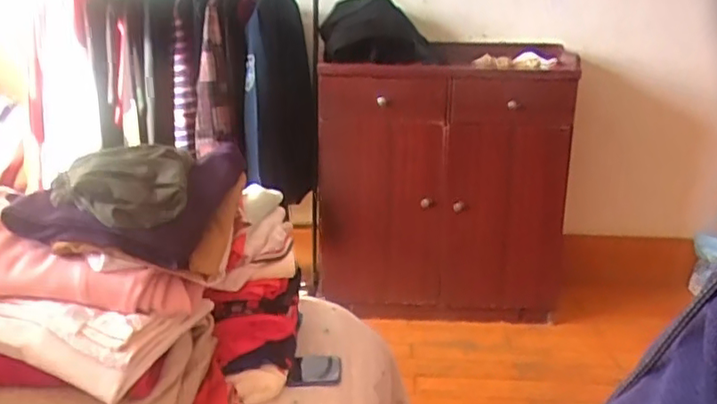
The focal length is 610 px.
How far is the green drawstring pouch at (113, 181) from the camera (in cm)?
75.1
